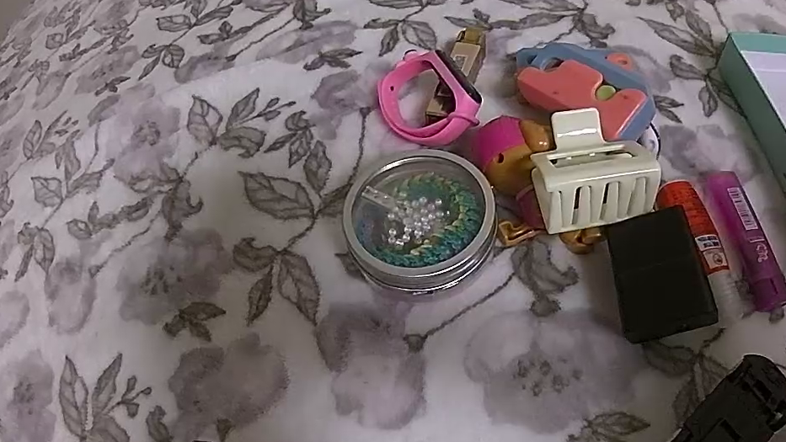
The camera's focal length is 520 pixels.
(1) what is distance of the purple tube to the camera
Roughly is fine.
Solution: 22 cm from the camera.
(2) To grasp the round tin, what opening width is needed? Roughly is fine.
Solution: 7 cm wide.
